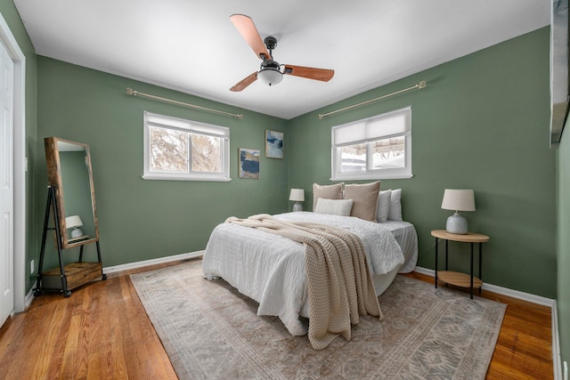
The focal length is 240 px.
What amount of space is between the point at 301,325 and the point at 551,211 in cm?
255

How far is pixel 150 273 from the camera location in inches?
121

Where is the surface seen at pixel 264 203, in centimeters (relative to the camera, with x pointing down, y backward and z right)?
(27, -482, -42)

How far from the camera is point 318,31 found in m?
2.39

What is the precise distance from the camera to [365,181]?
3.79m

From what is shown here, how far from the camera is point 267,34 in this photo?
7.91 feet

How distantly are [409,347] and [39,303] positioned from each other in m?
3.25

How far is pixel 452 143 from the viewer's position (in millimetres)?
2869

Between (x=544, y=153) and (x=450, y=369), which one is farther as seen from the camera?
(x=544, y=153)

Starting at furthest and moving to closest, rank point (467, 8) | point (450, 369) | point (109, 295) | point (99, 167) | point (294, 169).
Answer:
point (294, 169) → point (99, 167) → point (109, 295) → point (467, 8) → point (450, 369)

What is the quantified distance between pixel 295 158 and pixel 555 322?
4078mm

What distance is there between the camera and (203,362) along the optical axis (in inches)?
60.1

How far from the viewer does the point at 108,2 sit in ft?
6.60

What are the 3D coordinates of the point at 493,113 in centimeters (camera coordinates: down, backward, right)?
(-82, -257, 223)

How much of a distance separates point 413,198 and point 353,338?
216 cm

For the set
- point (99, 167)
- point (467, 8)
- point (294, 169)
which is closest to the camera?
point (467, 8)

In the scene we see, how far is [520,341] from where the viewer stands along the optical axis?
172 centimetres

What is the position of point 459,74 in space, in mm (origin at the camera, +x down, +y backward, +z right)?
(-1353, -2812, 2034)

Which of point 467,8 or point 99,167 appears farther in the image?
point 99,167

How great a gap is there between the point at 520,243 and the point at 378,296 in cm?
153

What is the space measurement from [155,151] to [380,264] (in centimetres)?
338

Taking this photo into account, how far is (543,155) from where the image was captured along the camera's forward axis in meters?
2.29

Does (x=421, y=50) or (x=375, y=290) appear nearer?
(x=375, y=290)
